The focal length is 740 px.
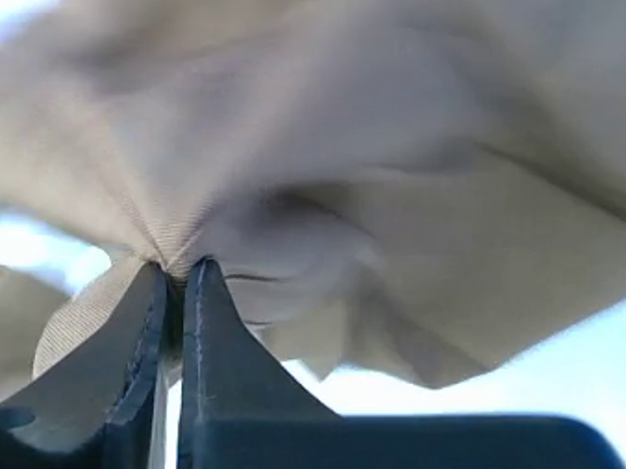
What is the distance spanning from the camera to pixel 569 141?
0.918 feet

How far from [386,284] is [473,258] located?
1.43 inches

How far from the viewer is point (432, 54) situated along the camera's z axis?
0.277 meters

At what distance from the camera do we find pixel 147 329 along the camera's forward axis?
10.4 centimetres

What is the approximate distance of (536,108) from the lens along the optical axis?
27.9cm

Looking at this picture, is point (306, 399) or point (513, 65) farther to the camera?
point (513, 65)

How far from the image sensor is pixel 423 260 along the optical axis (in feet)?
1.006

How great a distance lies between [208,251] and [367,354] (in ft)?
0.622

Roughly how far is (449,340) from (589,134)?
10.7 centimetres

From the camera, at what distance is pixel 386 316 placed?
1.056ft

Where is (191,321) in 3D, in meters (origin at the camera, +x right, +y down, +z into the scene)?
(-0.018, 0.013, 0.108)

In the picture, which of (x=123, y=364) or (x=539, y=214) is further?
(x=539, y=214)

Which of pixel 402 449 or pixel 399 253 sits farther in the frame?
pixel 399 253

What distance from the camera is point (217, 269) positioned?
0.134 m

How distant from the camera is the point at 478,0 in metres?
0.268

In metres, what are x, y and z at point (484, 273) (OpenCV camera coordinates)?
(0.069, 0.015, 0.313)

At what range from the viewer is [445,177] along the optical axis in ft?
0.963

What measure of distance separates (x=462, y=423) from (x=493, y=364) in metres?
0.312

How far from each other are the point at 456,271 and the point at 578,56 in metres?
0.096

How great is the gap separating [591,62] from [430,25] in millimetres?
57

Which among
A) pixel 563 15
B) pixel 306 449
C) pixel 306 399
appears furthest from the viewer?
pixel 563 15

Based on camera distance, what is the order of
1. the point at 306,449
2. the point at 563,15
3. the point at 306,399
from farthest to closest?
1. the point at 563,15
2. the point at 306,399
3. the point at 306,449

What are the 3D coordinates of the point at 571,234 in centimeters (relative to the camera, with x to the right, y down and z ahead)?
(10.0, -0.1, 30.4)
